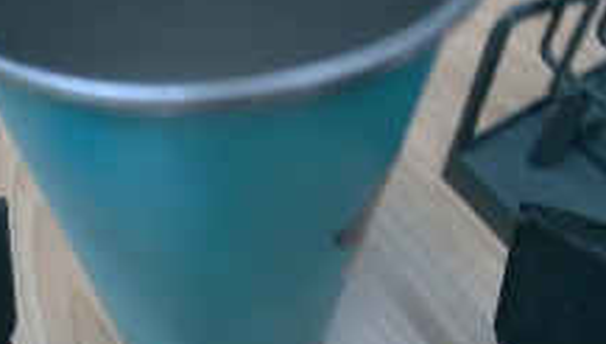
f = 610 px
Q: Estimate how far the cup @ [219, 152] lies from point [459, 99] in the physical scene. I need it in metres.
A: about 0.179 m
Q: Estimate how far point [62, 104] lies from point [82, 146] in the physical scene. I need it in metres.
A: about 0.009 m
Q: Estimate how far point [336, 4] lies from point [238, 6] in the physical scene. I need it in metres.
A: about 0.025 m
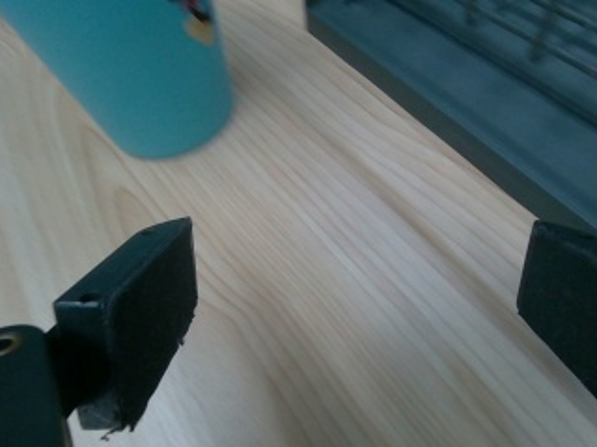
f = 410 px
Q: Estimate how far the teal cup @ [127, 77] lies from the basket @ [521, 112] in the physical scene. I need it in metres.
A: about 0.145 m
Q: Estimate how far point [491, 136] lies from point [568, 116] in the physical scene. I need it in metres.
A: about 0.028 m
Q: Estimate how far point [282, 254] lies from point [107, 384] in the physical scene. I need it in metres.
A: about 0.089 m
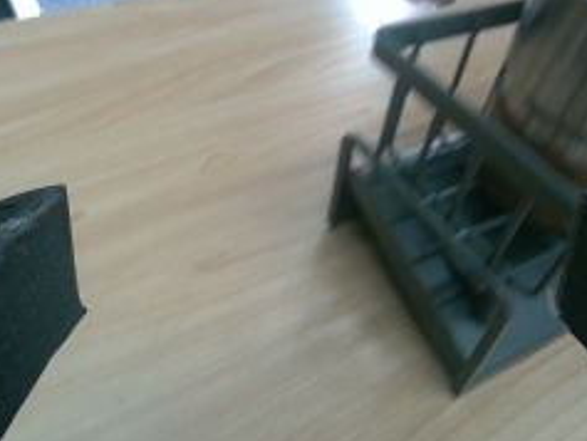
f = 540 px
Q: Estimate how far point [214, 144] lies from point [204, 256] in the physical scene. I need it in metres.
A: about 0.076 m
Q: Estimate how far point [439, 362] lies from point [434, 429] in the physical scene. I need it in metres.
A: about 0.027 m
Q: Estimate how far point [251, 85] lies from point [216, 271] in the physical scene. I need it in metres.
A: about 0.141 m
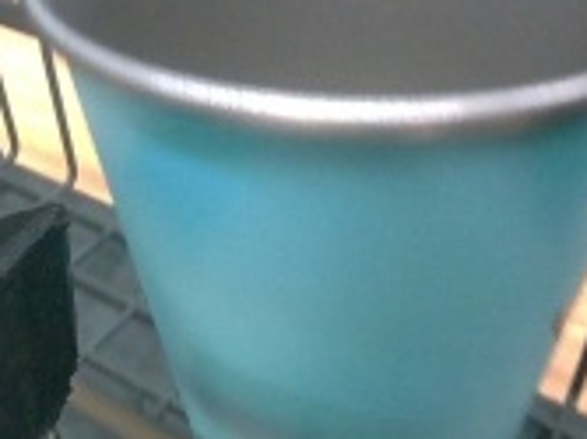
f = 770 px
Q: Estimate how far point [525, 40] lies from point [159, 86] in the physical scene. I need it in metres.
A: about 0.076 m
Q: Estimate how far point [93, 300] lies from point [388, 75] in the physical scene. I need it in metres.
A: about 0.127 m
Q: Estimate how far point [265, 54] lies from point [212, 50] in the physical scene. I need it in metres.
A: about 0.011 m
